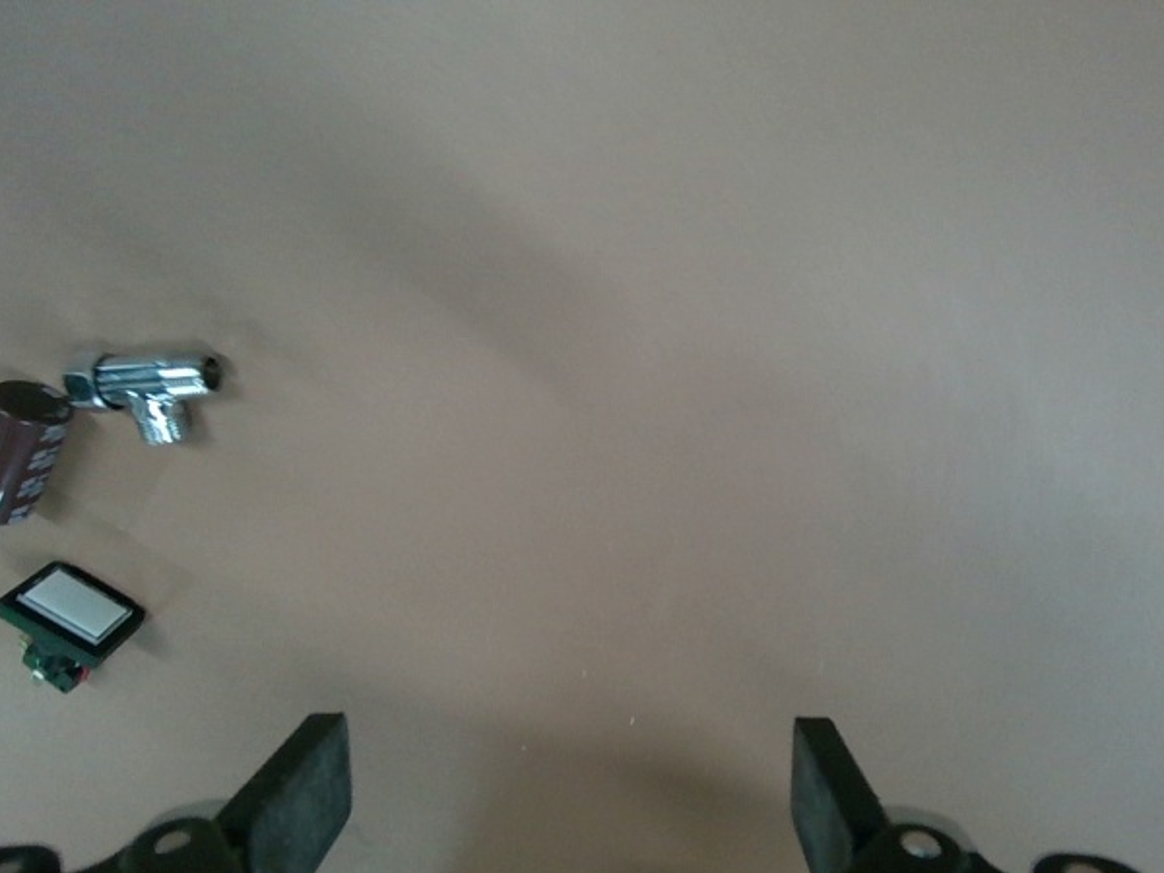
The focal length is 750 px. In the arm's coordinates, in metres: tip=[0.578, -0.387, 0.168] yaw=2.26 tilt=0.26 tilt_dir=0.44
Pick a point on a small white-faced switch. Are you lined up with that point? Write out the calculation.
Small white-faced switch: pixel (68, 619)
Going straight down, the gripper lands at: (619, 482)
Offset right in the image ~ -0.257 m
Offset up in the image ~ -0.064 m
Image right, in the arm's axes = (cos(yaw), sin(yaw)) = (cos(2.26), sin(2.26)) = (-0.636, 0.772)
Image up, in the arm's axes = (-sin(yaw), cos(yaw)) = (-0.772, -0.636)
Move = offset right * image right + offset up * image up = -0.257 * (-0.636, 0.772) + (-0.064) * (-0.772, -0.636) = (0.213, -0.158) m
Target = tip + move = (0.578, -0.387) + (0.213, -0.158) = (0.791, -0.545) m
Distance to move = sqrt(0.213**2 + (-0.158)**2) = 0.265 m
Lined up (within 0.02 m)? 0.265 >= 0.02, so no
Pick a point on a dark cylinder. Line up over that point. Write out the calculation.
Dark cylinder: pixel (26, 451)
Going straight down, the gripper lands at: (619, 482)
Offset right in the image ~ -0.255 m
Offset up in the image ~ 0.019 m
Image right, in the arm's axes = (cos(yaw), sin(yaw)) = (cos(2.26), sin(2.26)) = (-0.636, 0.772)
Image up, in the arm's axes = (-sin(yaw), cos(yaw)) = (-0.772, -0.636)
Move = offset right * image right + offset up * image up = -0.255 * (-0.636, 0.772) + 0.019 * (-0.772, -0.636) = (0.148, -0.209) m
Target = tip + move = (0.578, -0.387) + (0.148, -0.209) = (0.726, -0.596) m
Distance to move = sqrt(0.148**2 + (-0.209)**2) = 0.256 m
Lined up already (within 0.02 m)? 0.256 >= 0.02, so no
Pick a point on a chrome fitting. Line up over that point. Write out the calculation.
Chrome fitting: pixel (156, 379)
Going straight down, the gripper lands at: (619, 482)
Offset right in the image ~ -0.190 m
Offset up in the image ~ 0.051 m
Image right, in the arm's axes = (cos(yaw), sin(yaw)) = (cos(2.26), sin(2.26)) = (-0.636, 0.772)
Image up, in the arm's axes = (-sin(yaw), cos(yaw)) = (-0.772, -0.636)
Move = offset right * image right + offset up * image up = -0.190 * (-0.636, 0.772) + 0.051 * (-0.772, -0.636) = (0.081, -0.179) m
Target = tip + move = (0.578, -0.387) + (0.081, -0.179) = (0.659, -0.566) m
Distance to move = sqrt(0.081**2 + (-0.179)**2) = 0.196 m
Lined up already (within 0.02 m)? 0.196 >= 0.02, so no
